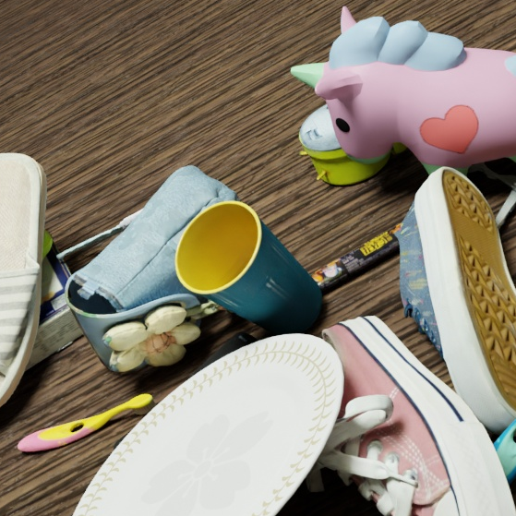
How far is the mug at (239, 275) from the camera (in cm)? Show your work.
Edge pixels: (181, 236), (321, 309)
Physical span across the line of sight ~ 12.8 cm
Span in pixels = sqrt((321 - 181)**2 + (309 - 236)**2) = 158 px
Focal length ~ 850 px
Depth = focal length * physical span / span in pixels = 850 * 12.8 / 158 = 68.9 cm
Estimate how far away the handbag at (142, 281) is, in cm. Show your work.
Edge pixels: (84, 334), (235, 193)
Physical span across the line of sight ~ 18.4 cm
Span in pixels = sqrt((235 - 84)**2 + (334 - 193)**2) = 207 px
Depth = focal length * physical span / span in pixels = 850 * 18.4 / 207 = 75.6 cm
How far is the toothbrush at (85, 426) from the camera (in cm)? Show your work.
Edge pixels: (18, 449), (152, 401)
Physical span across the line of sight ~ 12.4 cm
Span in pixels = sqrt((152 - 18)**2 + (449 - 401)**2) = 142 px
Depth = focal length * physical span / span in pixels = 850 * 12.4 / 142 = 74.2 cm
